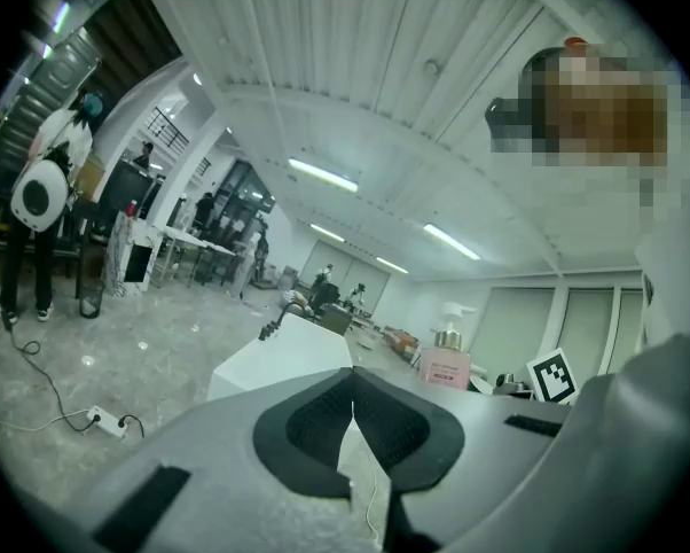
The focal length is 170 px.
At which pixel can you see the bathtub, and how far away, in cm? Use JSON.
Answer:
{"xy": [274, 358], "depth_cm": 90.5}

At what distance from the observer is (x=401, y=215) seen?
3238 mm

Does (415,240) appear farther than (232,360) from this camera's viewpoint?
Yes

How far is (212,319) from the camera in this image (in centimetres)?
191.9

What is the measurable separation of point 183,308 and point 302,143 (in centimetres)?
296.7

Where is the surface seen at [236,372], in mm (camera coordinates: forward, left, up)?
(628, 476, -417)

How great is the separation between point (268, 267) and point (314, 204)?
2846 millimetres

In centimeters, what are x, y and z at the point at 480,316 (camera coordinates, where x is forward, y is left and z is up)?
(330.7, -309.2, -88.1)

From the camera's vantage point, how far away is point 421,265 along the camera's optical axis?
5.196 meters

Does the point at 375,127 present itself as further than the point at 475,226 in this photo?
No

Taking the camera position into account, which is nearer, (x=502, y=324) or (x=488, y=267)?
(x=502, y=324)

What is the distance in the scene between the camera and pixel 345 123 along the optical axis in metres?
1.754

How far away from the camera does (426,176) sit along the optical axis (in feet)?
6.657

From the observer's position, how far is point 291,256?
19.544 feet

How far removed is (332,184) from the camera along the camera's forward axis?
326.5 cm

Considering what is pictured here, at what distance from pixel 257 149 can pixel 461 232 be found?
4.288 meters

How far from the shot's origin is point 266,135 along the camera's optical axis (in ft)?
8.018

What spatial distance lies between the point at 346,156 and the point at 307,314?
347.1 cm
